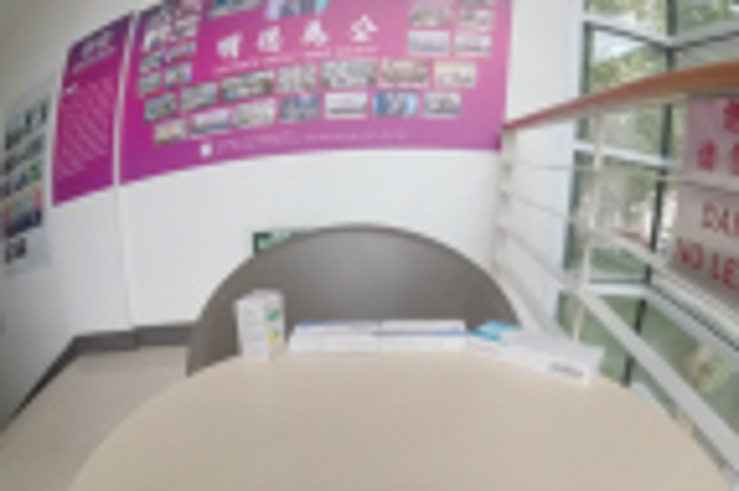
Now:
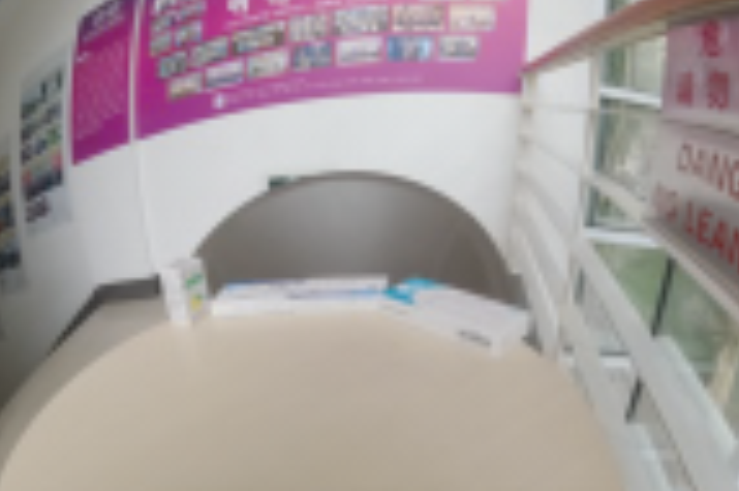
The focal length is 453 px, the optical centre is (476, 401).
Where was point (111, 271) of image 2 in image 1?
[88, 321]
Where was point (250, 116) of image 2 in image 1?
[237, 166]
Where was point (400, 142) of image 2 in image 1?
[385, 197]
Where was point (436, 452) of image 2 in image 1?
[577, 458]
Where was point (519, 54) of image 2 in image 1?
[499, 111]
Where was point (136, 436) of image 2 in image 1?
[260, 464]
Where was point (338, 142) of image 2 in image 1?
[324, 196]
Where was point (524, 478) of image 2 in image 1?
[651, 472]
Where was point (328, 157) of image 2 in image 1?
[313, 212]
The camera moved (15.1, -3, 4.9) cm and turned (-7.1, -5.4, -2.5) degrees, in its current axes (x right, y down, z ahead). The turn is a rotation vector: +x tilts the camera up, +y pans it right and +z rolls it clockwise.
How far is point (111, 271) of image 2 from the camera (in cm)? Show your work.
In image 1: (88, 321)
Lens distortion: too large to triangulate
Depth ≈ 215.5 cm
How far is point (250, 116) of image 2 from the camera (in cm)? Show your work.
In image 1: (237, 166)
Lens distortion: too large to triangulate
Depth ≈ 174.9 cm
